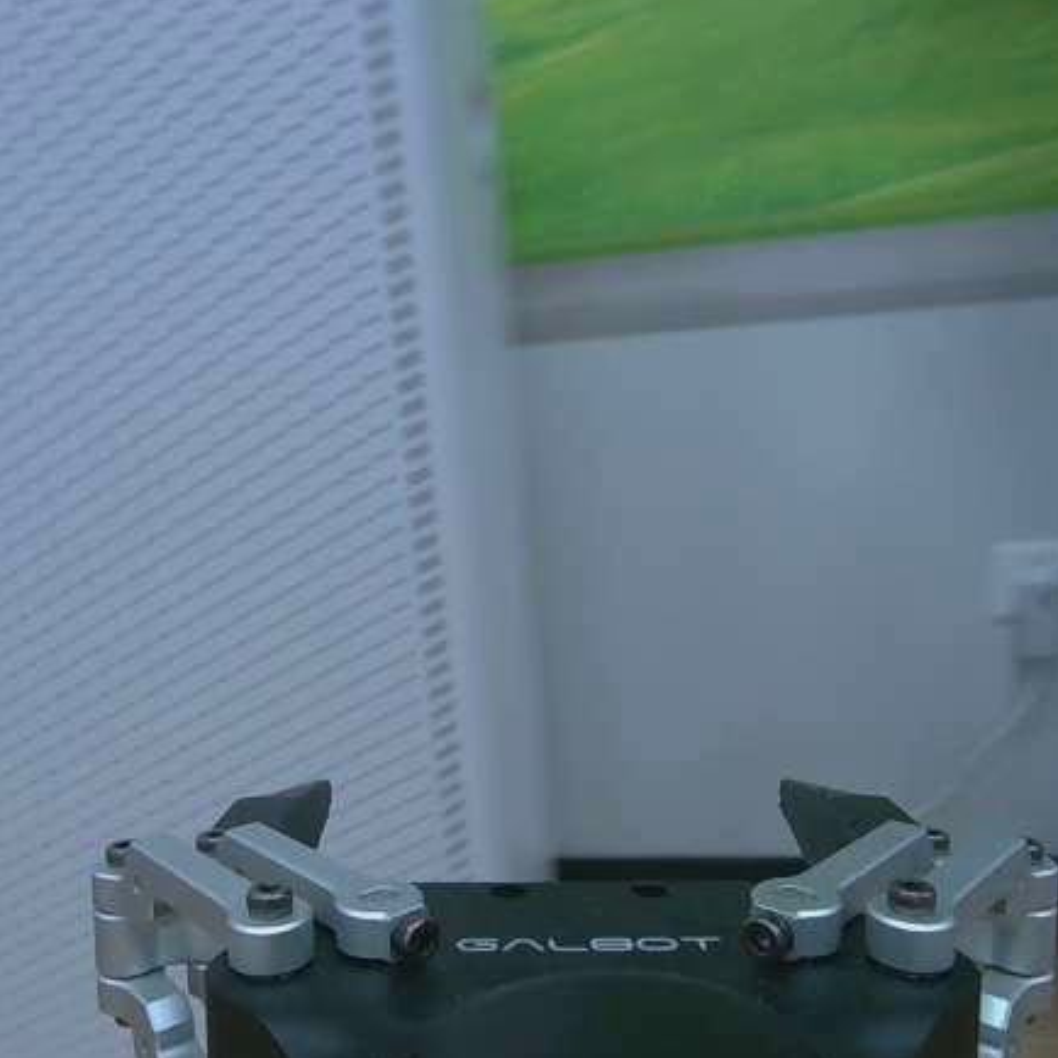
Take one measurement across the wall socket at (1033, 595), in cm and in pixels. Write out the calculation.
Real size ≈ 12.7 cm
Opposite edges: (1033, 542), (1033, 659)
Size in pixels = 659 − 542 = 117 px
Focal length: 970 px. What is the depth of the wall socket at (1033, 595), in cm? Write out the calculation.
Distance from the camera = focal length × real size ÷ size in pixels = 970 × 12.7 ÷ 117 = 105.3 cm
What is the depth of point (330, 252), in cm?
56.7
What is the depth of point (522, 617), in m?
0.826
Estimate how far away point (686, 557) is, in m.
1.106
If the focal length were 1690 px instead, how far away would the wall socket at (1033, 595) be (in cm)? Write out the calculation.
Distance from the camera = focal length × real size ÷ size in pixels = 1690 × 12.7 ÷ 117 = 183.4 cm
